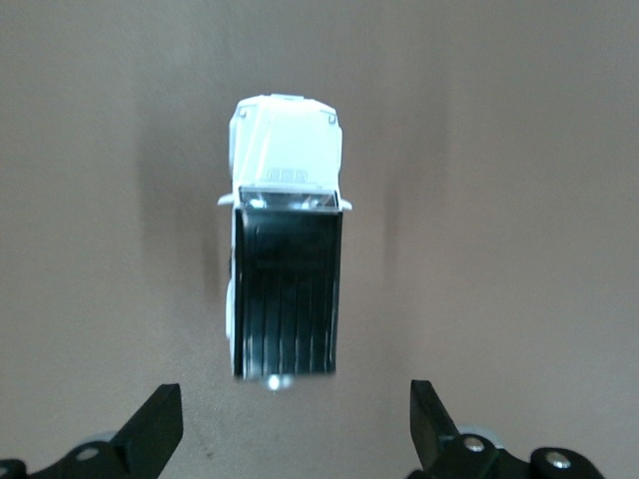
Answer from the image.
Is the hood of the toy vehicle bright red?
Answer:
No, the hood of the toy vehicle is white.
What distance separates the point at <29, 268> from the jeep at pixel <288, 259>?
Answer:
~135 millimetres
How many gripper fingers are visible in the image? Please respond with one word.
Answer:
Two
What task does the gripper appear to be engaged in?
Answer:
The gripper appears to be positioned to pick up a toy vehicle.
